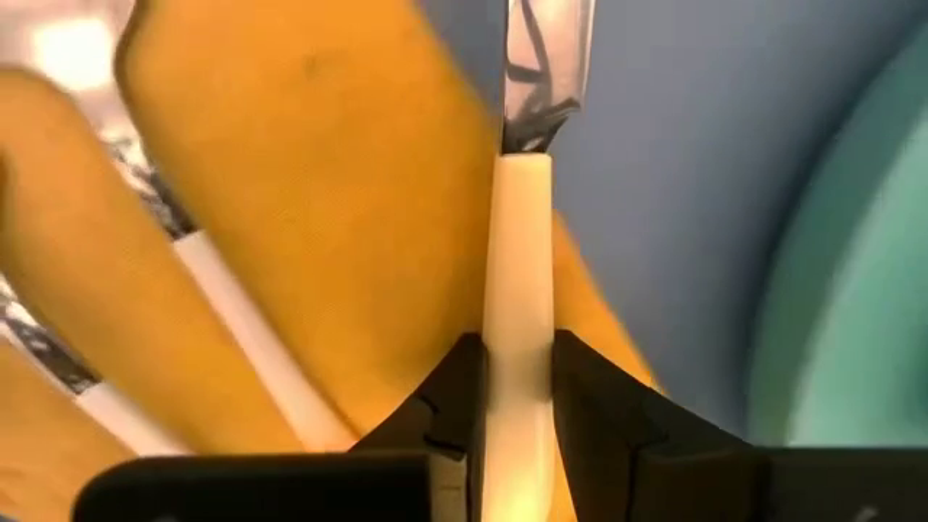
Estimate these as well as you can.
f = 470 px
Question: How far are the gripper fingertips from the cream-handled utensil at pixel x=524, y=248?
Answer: 2.8 cm

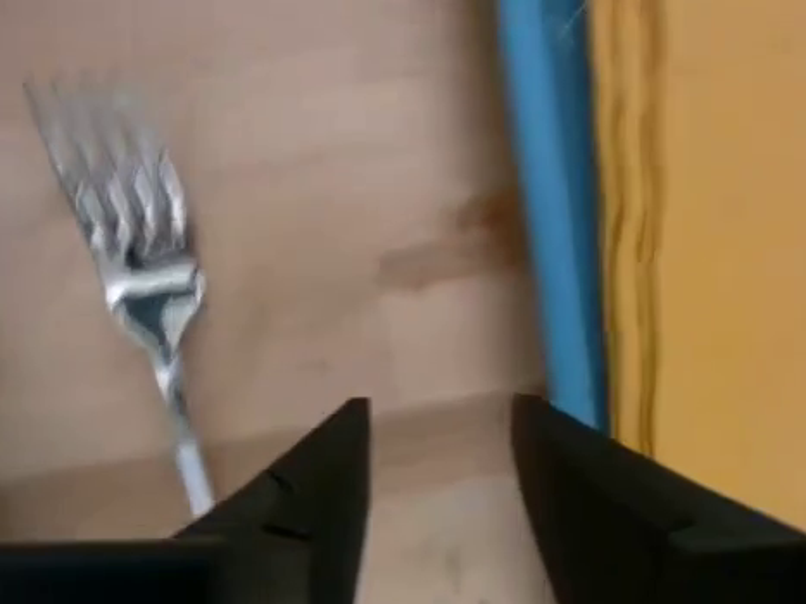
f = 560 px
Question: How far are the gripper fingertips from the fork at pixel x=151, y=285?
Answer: 8.2 cm

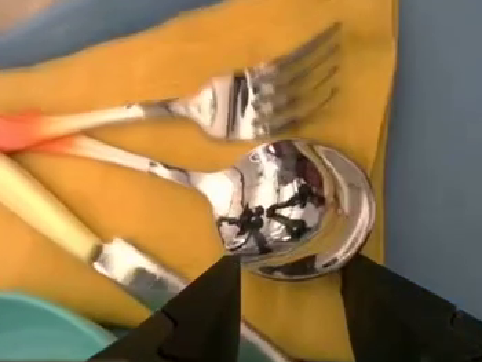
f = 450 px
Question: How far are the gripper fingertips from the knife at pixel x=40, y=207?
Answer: 12.4 cm

